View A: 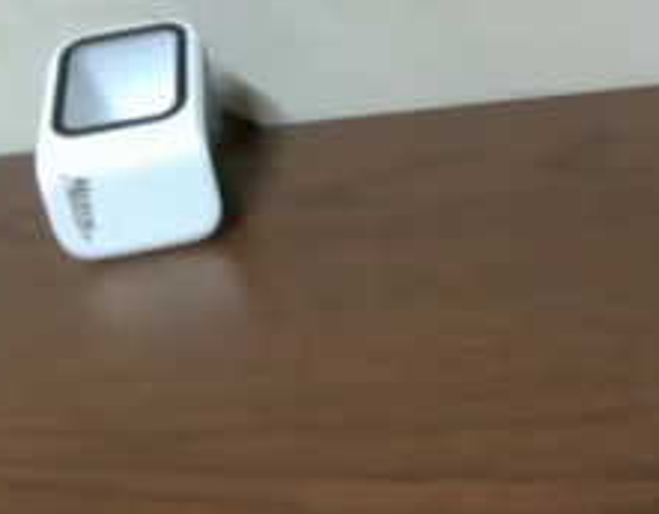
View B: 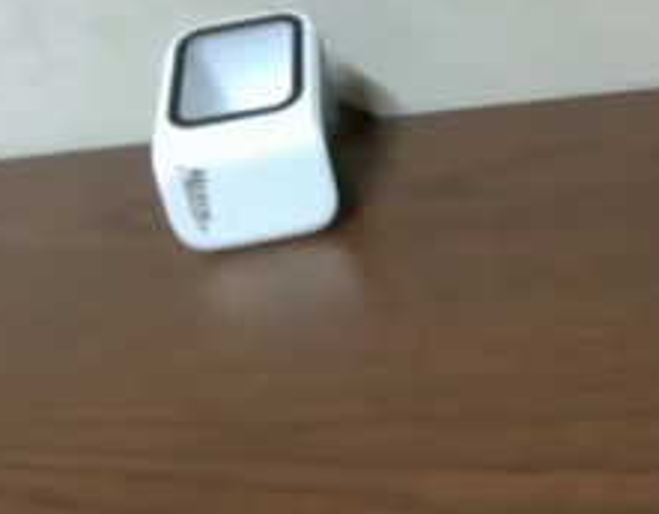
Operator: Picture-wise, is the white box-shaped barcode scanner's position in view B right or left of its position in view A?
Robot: Right
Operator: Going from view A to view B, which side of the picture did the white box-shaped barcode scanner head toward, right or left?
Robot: Right
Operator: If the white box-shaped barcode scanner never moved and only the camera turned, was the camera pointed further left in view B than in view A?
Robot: Yes
